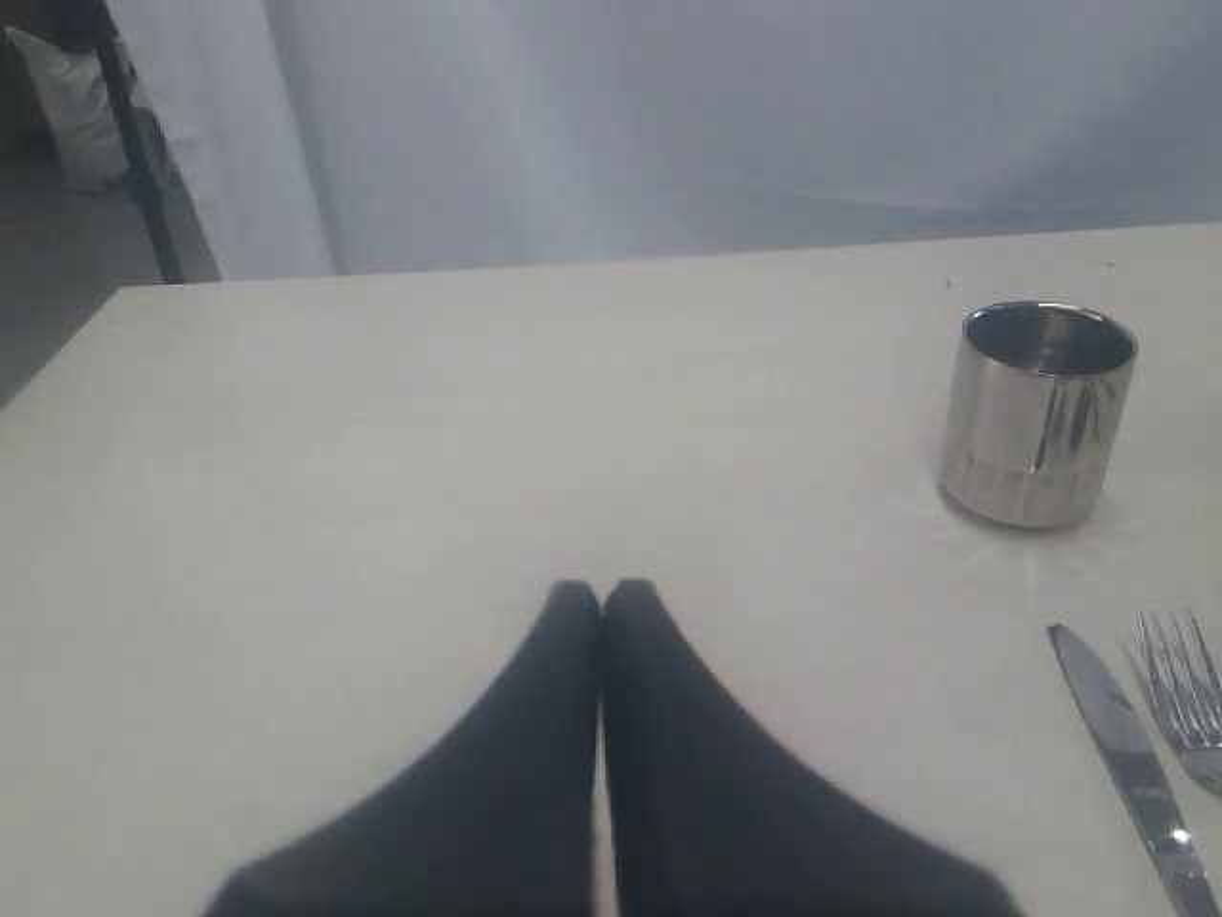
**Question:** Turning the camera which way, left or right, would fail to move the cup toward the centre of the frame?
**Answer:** left

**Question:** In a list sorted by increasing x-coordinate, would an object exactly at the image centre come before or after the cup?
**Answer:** before

